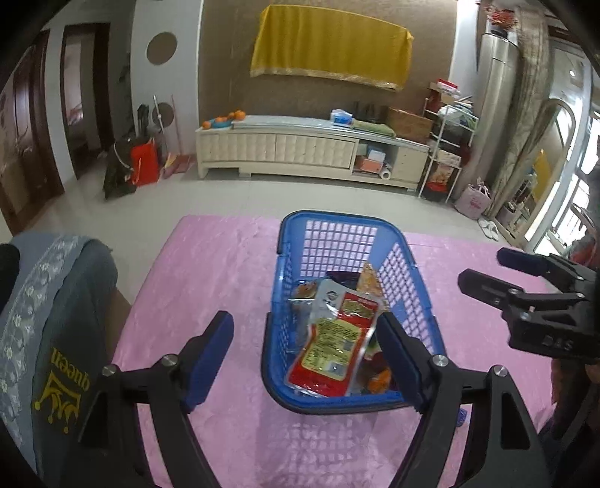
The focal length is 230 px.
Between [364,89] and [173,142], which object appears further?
[173,142]

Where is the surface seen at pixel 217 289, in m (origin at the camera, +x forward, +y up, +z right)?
(0.374, -0.063, -0.150)

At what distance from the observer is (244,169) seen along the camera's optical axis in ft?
5.004

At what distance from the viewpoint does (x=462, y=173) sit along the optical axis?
147.0 cm

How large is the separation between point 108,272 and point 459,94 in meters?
2.404

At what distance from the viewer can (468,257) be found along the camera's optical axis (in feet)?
1.681

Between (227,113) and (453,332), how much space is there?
1.960m

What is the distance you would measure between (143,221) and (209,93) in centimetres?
112.7

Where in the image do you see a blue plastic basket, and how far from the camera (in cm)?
(285, 270), 27.6 cm

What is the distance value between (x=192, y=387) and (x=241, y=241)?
42.0cm

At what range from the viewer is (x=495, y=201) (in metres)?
1.491

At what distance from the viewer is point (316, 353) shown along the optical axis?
250mm

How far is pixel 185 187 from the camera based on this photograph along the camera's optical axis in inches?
56.57

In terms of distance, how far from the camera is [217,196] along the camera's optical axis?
1.367 metres

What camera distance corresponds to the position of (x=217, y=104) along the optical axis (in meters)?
1.467

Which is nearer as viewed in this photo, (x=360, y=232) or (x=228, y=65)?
(x=360, y=232)

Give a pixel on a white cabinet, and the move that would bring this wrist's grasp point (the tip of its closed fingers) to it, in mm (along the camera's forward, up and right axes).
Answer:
(300,150), offset (1320, 733, -24)

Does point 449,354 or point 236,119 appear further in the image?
point 236,119

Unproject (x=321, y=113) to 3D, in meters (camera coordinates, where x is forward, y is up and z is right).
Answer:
(1.562, 1.095, 0.137)
